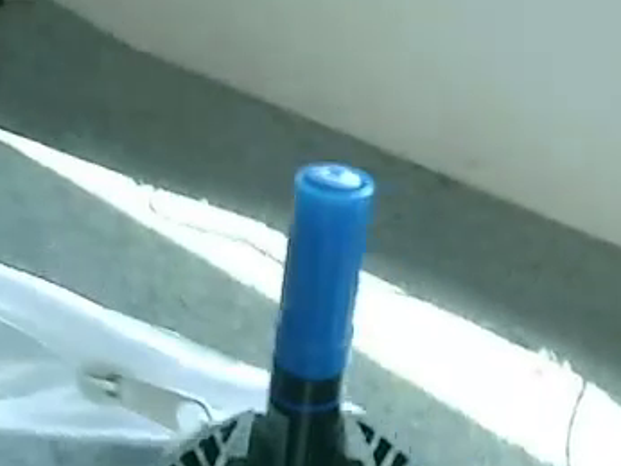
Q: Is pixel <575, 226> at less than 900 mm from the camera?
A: Yes
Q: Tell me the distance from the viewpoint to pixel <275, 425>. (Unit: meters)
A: 0.119 m
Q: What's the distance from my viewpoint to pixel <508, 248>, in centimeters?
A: 52.7 cm
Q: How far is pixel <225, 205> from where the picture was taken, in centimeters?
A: 56.0 cm
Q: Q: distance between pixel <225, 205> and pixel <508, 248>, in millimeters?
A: 194 mm
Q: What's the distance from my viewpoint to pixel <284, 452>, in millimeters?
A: 119 mm
